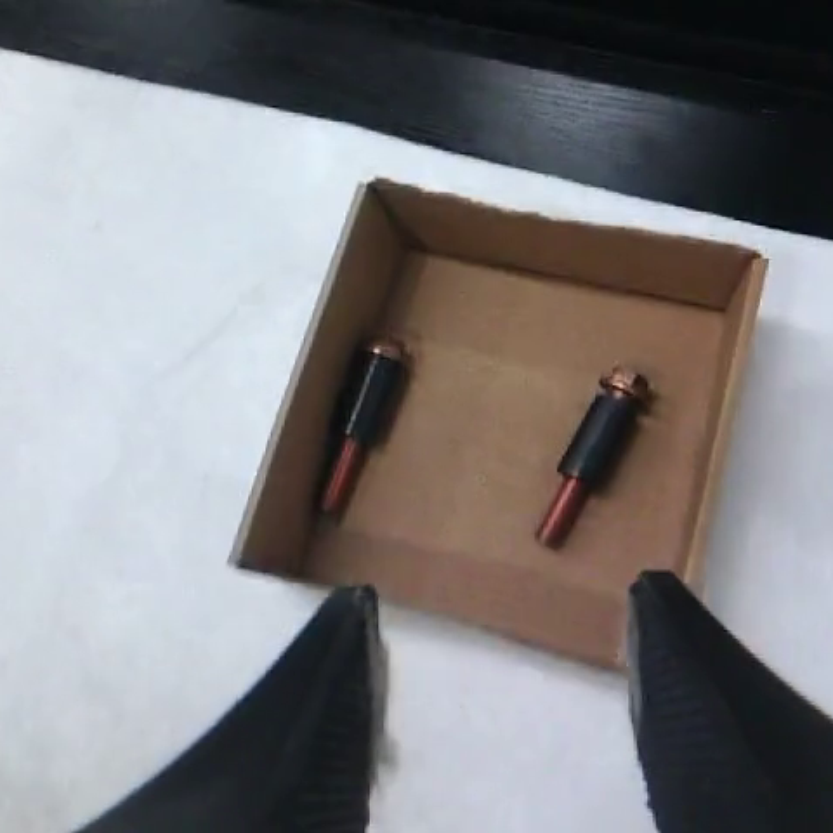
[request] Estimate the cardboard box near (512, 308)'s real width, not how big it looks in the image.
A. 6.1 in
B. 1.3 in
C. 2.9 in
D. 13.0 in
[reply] A. 6.1 in
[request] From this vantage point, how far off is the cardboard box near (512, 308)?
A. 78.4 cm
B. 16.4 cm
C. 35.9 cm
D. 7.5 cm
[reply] C. 35.9 cm
